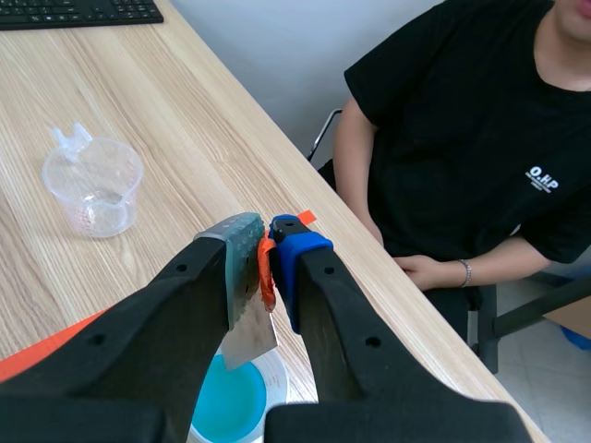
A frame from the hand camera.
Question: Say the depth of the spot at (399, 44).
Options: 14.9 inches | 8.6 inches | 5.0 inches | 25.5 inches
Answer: 25.5 inches

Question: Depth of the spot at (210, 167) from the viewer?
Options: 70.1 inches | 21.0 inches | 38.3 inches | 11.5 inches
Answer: 21.0 inches

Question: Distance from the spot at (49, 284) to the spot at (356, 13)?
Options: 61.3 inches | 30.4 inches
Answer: 30.4 inches

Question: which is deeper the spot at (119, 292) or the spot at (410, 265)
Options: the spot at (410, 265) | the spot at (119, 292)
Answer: the spot at (410, 265)

